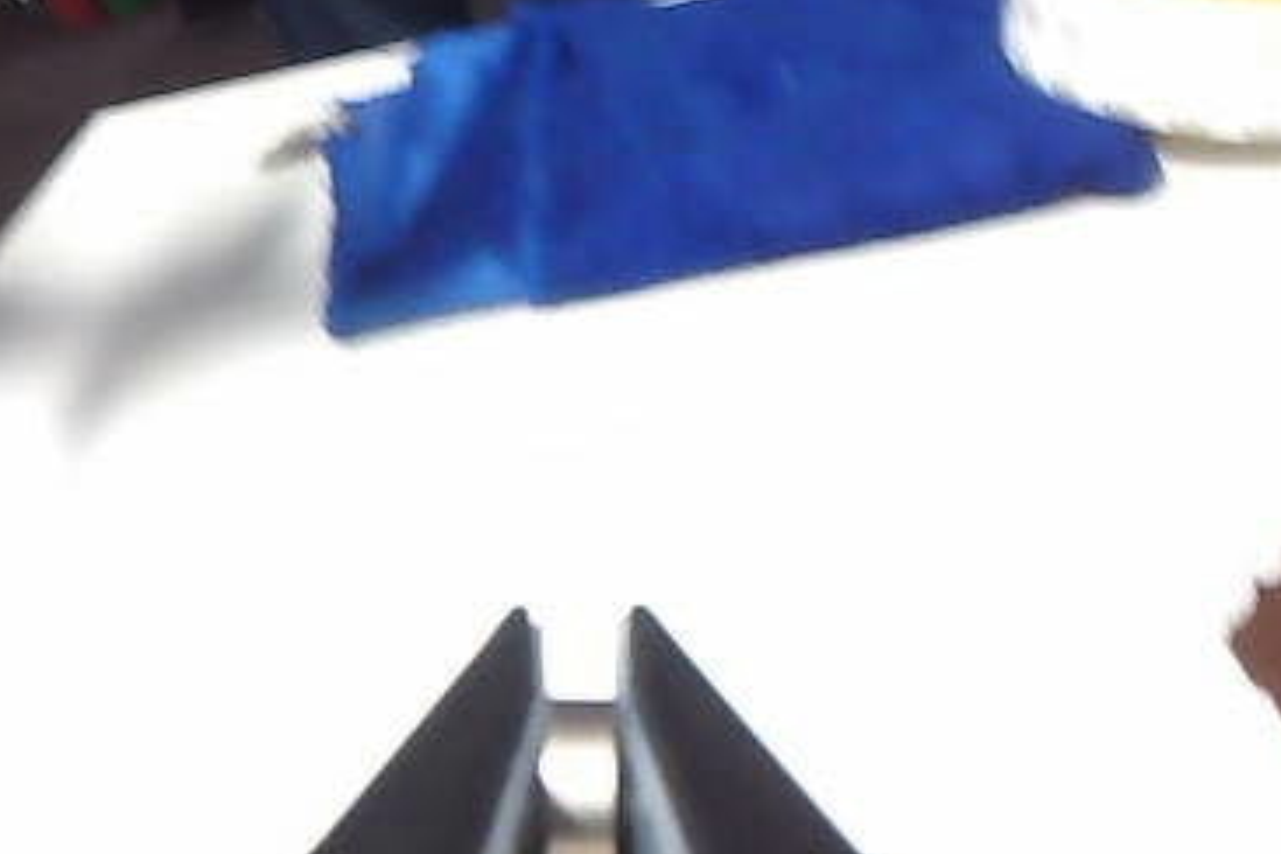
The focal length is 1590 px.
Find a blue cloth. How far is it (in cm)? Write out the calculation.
Pixel: (603, 141)
Endpoints: (333, 188), (1007, 61)
Apparent size = √((1007 − 333)² + (188 − 61)²) = 686 px
True size ≈ 20.2 cm
Distance from the camera = focal length × true size / apparent size = 1590 × 20.2 / 686 = 46.8 cm
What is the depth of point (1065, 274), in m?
0.353
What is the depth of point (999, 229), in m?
0.375
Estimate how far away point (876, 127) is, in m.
0.395
